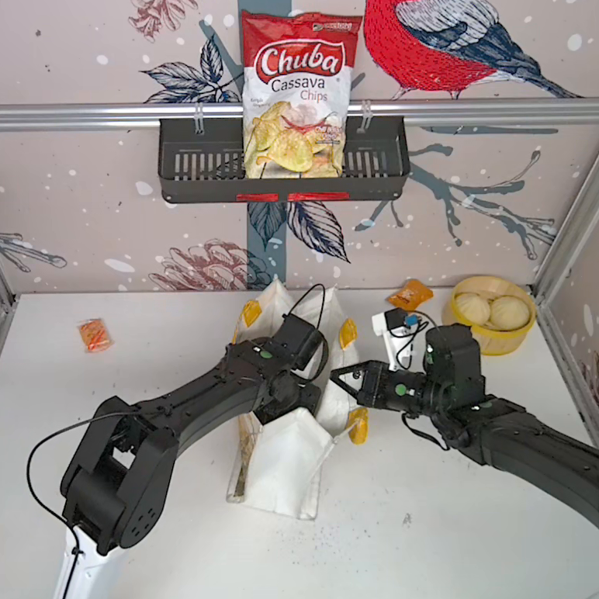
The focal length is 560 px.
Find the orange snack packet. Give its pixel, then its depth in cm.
(95, 336), 113.7 cm
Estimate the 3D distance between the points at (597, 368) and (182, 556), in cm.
86.3
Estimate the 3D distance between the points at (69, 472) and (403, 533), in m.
0.563
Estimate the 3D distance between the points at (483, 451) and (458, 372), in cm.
9.8
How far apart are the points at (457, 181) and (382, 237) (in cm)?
18.0
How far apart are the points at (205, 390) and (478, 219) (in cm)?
81.6
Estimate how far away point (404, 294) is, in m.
1.203
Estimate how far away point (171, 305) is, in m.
1.276
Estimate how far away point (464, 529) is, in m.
0.890
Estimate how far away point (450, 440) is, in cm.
68.7
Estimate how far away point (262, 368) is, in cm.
69.9
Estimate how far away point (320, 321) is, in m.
0.886
